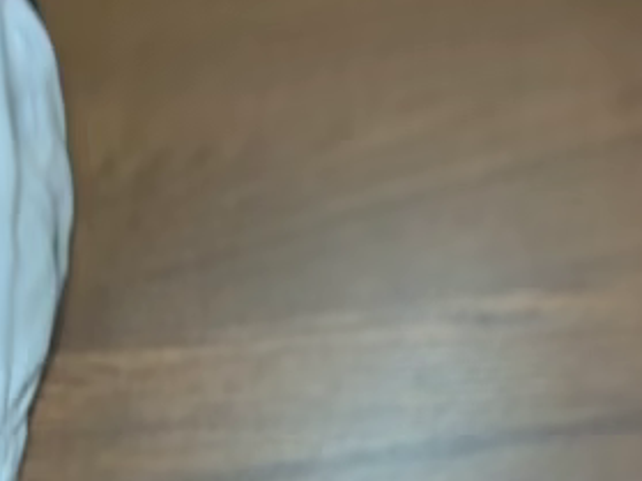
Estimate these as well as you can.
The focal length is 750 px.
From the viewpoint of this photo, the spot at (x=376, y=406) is 0.390 metres away.
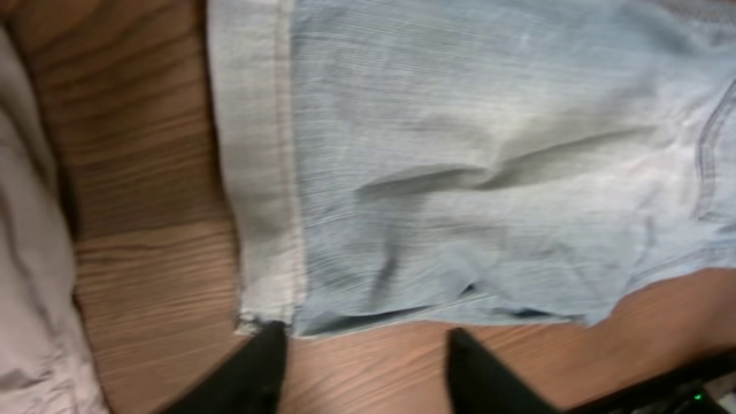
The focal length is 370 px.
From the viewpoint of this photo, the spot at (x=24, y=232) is 0.152 metres away.
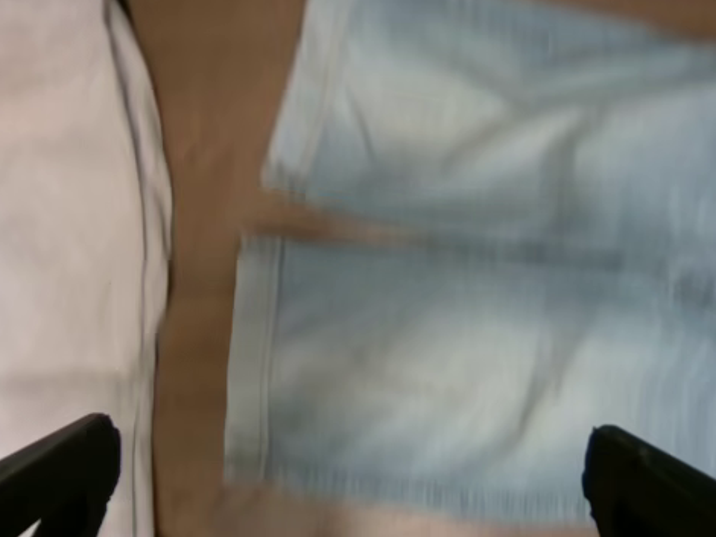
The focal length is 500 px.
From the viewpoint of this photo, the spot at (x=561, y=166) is 0.399 metres away.
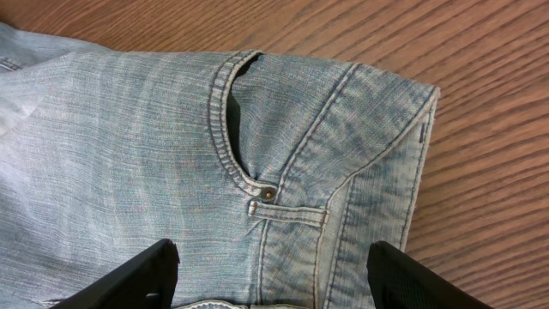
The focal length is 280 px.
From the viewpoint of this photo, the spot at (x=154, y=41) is 0.230 metres away.
